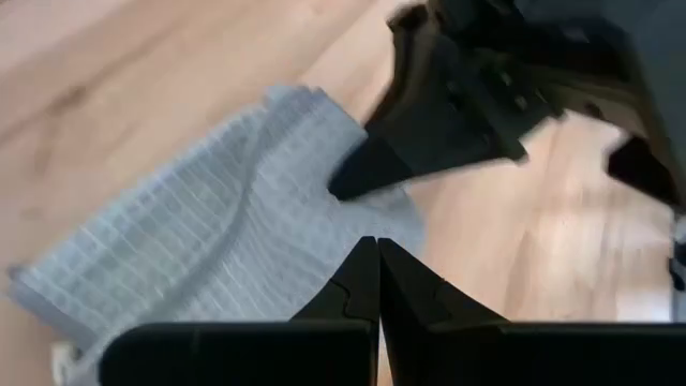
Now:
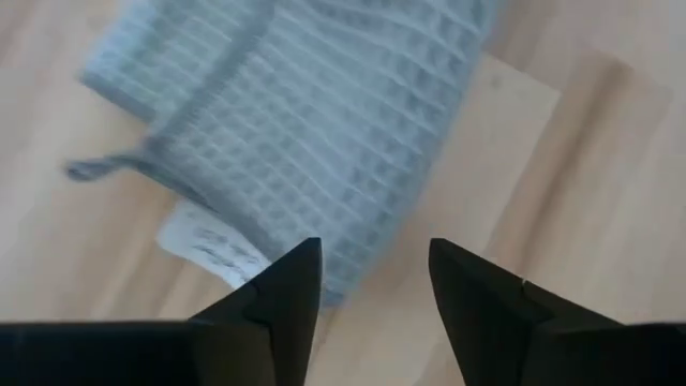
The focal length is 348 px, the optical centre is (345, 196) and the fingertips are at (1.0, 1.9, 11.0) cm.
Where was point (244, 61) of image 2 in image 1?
[205, 282]
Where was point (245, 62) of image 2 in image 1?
[205, 283]
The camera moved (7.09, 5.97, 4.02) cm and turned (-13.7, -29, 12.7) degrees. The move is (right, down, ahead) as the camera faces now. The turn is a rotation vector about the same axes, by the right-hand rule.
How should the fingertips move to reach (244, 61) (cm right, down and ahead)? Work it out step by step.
Same point in image 1: (205, 282)
Lens distortion: small
With the camera's turn undone = (205, 282) rotated by (13.7, 29, -12.7) degrees = (400, 201)
Disparity in x = 400 - 244 = 156 px
Pixels from centre = 400 - 345 = 55 px
Depth = (focal length * move right - pixels from centre * move ahead) / disparity = (348 * 7.09 - 55 * 4.02) / 156 = (2467.32 - 221.1) / 156 = 2246.22 / 156 = 14.4 cm
Right of the camera = (x - centre x) * depth / focal length = (244 - 345) * 14.4 / 348 = -4.2 cm
Down from the camera = (y - centre y) * depth / focal length = (61 - 196) * 14.4 / 348 = -5.6 cm
Offset = (right, down, depth) - fingertips = (-4.2, -5.6, 14.4) - (1.0, 1.9, 11.0) = (-5.2, -7.5, 3.4) cm
Is that point where the fingertips would close? no
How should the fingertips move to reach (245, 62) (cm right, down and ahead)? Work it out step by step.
Same point in image 1: (205, 283)
Lens distortion: small
With the camera's turn undone = (205, 283) rotated by (13.7, 29, -12.7) degrees = (401, 202)
Disparity in x = 401 - 245 = 156 px
Pixels from centre = 401 - 345 = 56 px
Depth = (focal length * move right - pixels from centre * move ahead) / disparity = (348 * 7.09 - 56 * 4.02) / 156 = (2467.32 - 225.12) / 156 = 2242.2 / 156 = 14.4 cm
Right of the camera = (x - centre x) * depth / focal length = (245 - 345) * 14.4 / 348 = -4.1 cm
Down from the camera = (y - centre y) * depth / focal length = (62 - 196) * 14.4 / 348 = -5.5 cm
Offset = (right, down, depth) - fingertips = (-4.1, -5.5, 14.4) - (1.0, 1.9, 11.0) = (-5.1, -7.4, 3.4) cm
Is that point where the fingertips would close? no
